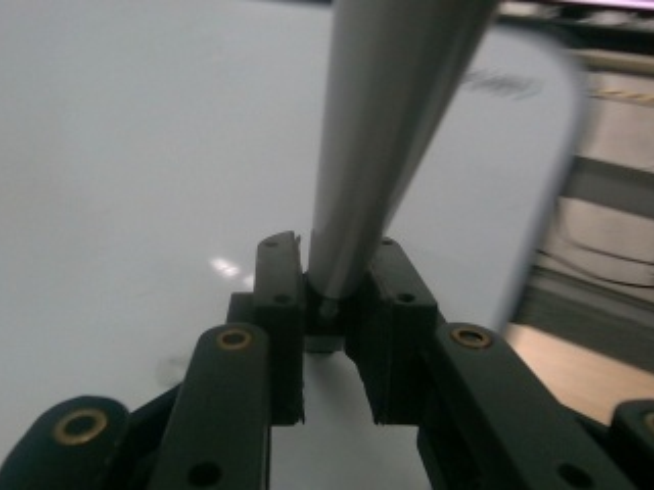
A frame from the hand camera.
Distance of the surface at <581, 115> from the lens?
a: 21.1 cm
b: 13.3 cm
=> b
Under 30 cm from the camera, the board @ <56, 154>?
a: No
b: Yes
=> b
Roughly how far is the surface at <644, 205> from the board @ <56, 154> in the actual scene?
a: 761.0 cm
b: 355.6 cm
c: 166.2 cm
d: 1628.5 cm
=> c
